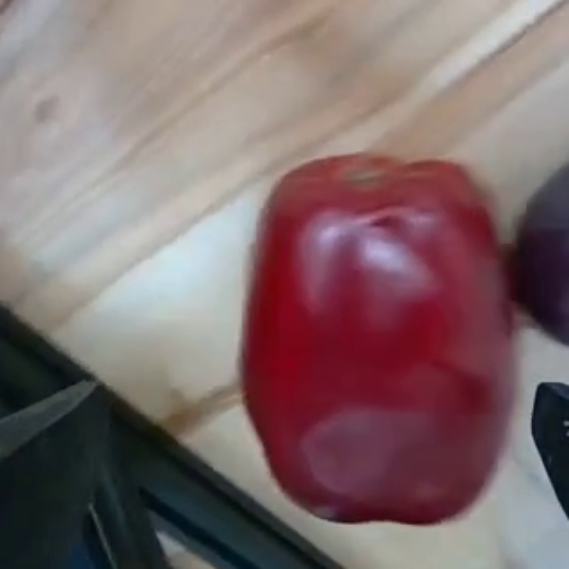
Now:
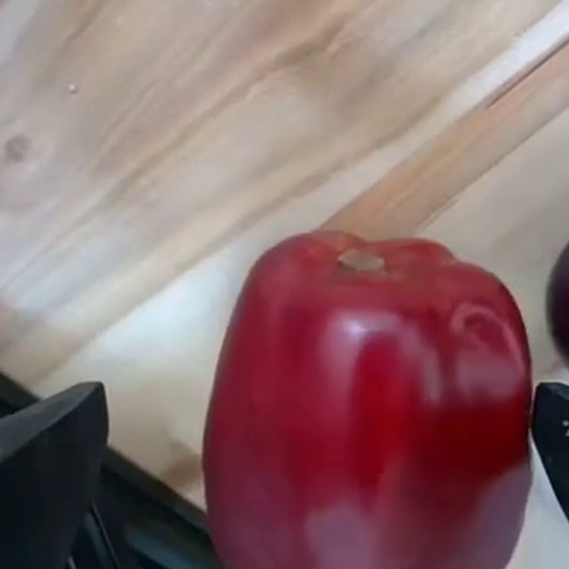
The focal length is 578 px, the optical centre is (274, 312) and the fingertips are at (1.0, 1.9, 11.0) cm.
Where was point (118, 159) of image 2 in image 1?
[137, 121]
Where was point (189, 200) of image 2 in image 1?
[198, 160]
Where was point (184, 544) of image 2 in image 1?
[184, 484]
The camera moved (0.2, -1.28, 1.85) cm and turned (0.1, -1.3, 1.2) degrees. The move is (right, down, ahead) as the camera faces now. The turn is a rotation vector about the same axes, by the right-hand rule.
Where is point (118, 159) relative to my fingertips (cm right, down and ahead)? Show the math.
Same point in image 1: (137, 121)
Lens distortion: small
Corrected for the turn = (137, 121) rotated by (-0.1, 1.3, -1.2) degrees = (147, 126)
Disparity in y = 126 - 159 = -33 px
Pixels from centre = 126 - 312 = -186 px
Depth = (focal length · move down - pixels from centre · move ahead) / disparity = (578 · (-1.28) - (-186) · 1.85) / (-33) = (-739.84 - (-344.1)) / (-33) = -395.74 / (-33) = 12.0 cm
Right of the camera = (x - centre x) · depth / focal length = (118 - 274) · 12.0 / 578 = -3.2 cm
Down from the camera = (y - centre y) · depth / focal length = (159 - 312) · 12.0 / 578 = -3.2 cm
Offset = (right, down, depth) - fingertips = (-3.2, -3.2, 12.0) - (1.0, 1.9, 11.0) = (-4.2, -5.1, 1.0) cm
Would the fingertips close on that exact spot? no
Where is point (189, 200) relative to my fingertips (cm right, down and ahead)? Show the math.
Same point in image 1: (198, 160)
Lens distortion: small
Corrected for the turn = (198, 160) rotated by (-0.1, 1.3, -1.2) degrees = (208, 163)
Disparity in y = 163 - 200 = -37 px
Pixels from centre = 163 - 312 = -149 px
Depth = (focal length · move down - pixels from centre · move ahead) / disparity = (578 · (-1.28) - (-149) · 1.85) / (-37) = (-739.84 - (-275.65)) / (-37) = -464.19 / (-37) = 12.5 cm
Right of the camera = (x - centre x) · depth / focal length = (189 - 274) · 12.5 / 578 = -1.8 cm
Down from the camera = (y - centre y) · depth / focal length = (200 - 312) · 12.5 / 578 = -2.4 cm
Offset = (right, down, depth) - fingertips = (-1.8, -2.4, 12.5) - (1.0, 1.9, 11.0) = (-2.8, -4.3, 1.5) cm
Would the fingertips close on that exact spot? no
